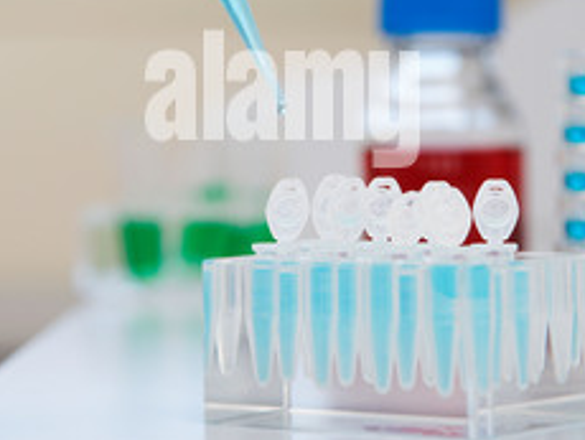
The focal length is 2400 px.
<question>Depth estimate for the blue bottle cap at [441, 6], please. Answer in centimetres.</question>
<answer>89.9cm.</answer>
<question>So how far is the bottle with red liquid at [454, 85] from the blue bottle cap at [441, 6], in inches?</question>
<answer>3.3in.</answer>
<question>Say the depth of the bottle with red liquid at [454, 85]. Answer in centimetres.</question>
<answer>97.6cm.</answer>
